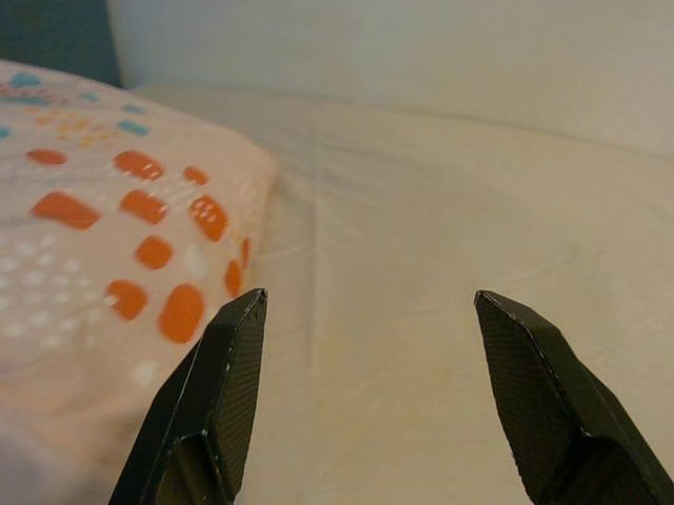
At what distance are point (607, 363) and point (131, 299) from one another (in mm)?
368

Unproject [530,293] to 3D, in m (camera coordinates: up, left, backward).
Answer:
(-0.045, -0.192, -0.423)

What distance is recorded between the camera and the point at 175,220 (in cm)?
27.7

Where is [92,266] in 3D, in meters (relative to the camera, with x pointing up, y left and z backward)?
(-0.010, 0.126, -0.220)

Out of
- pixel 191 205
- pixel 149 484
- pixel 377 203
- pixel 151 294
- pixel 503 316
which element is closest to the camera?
pixel 149 484

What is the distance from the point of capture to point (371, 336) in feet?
1.163

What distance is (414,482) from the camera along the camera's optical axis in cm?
25.9

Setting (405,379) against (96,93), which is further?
(96,93)

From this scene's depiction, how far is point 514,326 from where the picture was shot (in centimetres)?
9.0

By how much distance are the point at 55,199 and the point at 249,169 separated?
198 mm

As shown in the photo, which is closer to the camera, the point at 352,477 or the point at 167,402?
the point at 167,402

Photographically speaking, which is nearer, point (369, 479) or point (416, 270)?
point (369, 479)

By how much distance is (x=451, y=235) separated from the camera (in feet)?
1.623

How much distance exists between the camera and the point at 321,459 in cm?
26.7

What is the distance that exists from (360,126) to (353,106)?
0.082 metres

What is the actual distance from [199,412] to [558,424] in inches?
2.36

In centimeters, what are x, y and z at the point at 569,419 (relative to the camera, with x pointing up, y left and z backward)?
(-2.8, -3.8, -6.9)

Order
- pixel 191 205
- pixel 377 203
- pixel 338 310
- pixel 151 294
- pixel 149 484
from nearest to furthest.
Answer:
pixel 149 484, pixel 151 294, pixel 191 205, pixel 338 310, pixel 377 203

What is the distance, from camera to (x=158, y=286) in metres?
0.240

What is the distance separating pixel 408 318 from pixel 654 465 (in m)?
0.315

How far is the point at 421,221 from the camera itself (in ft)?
1.677

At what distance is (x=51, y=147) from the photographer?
0.900ft

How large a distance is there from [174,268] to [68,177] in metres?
0.084
